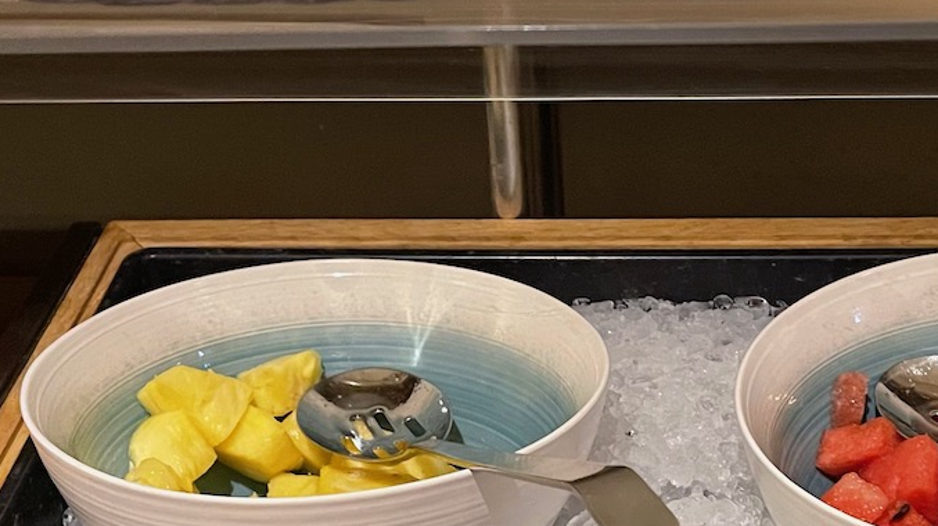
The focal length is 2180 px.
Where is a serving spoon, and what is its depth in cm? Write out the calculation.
Location: (428, 428)
Endpoints: (308, 391), (674, 523)
Size in the image = √((674 - 308)² + (523 - 391)²) = 389 px
Real size ≈ 14.1 cm
Depth = focal length · real size / size in the image = 2180 · 14.1 / 389 = 79.0 cm
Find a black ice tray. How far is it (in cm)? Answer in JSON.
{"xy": [29, 515], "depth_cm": 81.9}
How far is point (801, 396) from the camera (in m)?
0.82
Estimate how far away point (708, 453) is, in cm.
85.5
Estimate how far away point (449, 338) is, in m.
0.86
